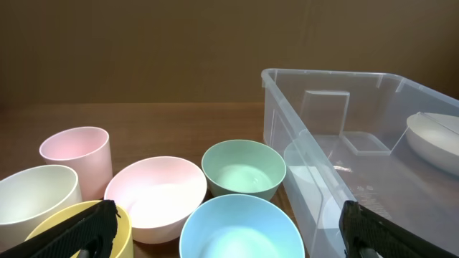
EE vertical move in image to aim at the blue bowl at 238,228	Down.
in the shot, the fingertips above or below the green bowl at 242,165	Below.
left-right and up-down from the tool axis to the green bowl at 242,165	Right by 21 millimeters, down by 151 millimeters.
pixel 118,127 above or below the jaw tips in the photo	Above.
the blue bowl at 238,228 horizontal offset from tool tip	Right by 10 millimeters.
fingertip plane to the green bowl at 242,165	251 millimeters.
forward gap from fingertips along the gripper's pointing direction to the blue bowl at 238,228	127 millimeters.
